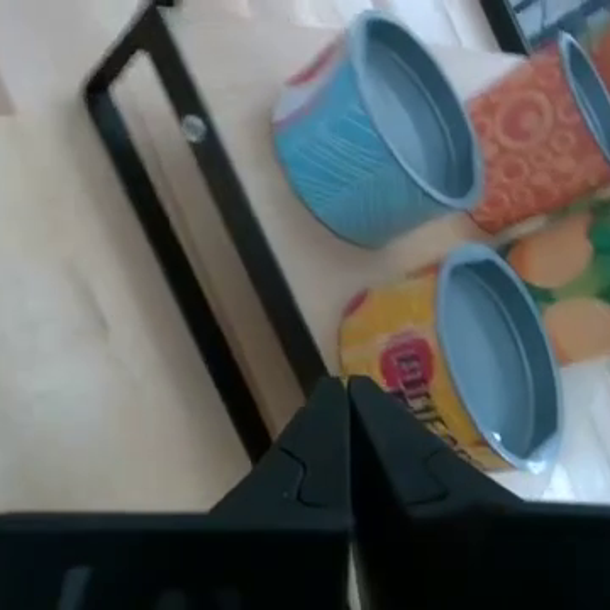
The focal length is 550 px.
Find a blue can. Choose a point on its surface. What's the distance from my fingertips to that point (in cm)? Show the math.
Where the fingertips would meet: pixel (338, 402), depth: about 10.9 cm
Blue can: pixel (373, 133), depth: about 14.3 cm
Ahead = object depth - fingertip depth = 14.3 - 10.9 = 3.4 cm
Right of the fingertips: about 1.3 cm
Down from the fingertips: about -6.4 cm
Distance = sqrt(ahead^2 + right^2 + down^2) = sqrt(3.4^2 + 1.3^2 + (-6.4)^2) = 7.4 cm
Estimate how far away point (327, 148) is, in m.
0.15
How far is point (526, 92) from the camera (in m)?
0.21
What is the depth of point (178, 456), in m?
0.16
